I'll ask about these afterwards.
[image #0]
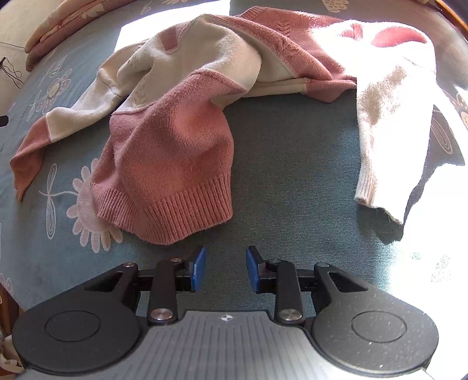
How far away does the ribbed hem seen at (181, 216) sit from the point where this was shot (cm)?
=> roughly 18.3 cm
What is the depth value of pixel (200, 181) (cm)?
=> roughly 18.4 cm
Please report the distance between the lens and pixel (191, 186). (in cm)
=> roughly 18.3 cm
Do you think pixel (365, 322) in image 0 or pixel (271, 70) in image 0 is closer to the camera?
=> pixel (365, 322) in image 0
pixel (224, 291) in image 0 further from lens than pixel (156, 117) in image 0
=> yes
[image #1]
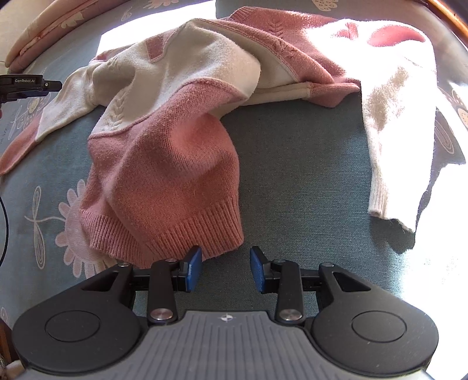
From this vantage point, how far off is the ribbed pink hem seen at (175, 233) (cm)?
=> roughly 17.0 cm
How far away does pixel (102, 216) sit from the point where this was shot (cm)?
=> roughly 20.2 cm
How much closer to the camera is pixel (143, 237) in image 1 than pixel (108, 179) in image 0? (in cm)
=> 8.1 cm
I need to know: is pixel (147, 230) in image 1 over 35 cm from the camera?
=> no
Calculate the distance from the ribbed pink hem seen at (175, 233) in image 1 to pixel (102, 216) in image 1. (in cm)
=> roughly 9.5 cm
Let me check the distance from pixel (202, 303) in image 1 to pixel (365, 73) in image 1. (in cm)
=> roughly 32.4 cm
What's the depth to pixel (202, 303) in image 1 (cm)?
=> roughly 18.0 cm
